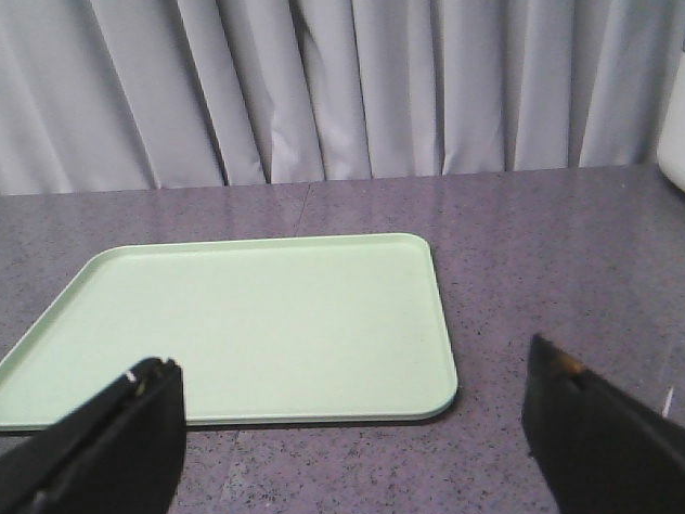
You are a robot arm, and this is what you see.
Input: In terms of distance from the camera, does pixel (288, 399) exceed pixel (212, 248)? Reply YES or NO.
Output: NO
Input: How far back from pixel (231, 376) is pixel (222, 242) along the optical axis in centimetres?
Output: around 18.5 centimeters
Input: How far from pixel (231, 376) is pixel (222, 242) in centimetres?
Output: around 22.2 centimeters
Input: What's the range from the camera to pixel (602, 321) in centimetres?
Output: around 46.5 centimeters
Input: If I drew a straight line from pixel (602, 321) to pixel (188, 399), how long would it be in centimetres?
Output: around 35.0 centimeters
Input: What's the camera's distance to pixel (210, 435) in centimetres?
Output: around 38.9 centimeters
